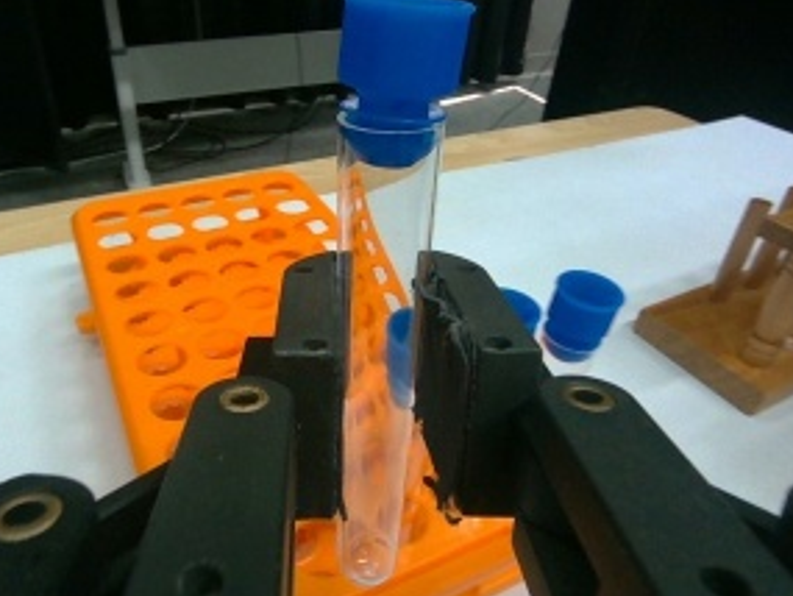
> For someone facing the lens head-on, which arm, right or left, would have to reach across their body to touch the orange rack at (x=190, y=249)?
left
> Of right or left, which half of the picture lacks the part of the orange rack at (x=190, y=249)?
right
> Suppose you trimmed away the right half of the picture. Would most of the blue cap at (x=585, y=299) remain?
no
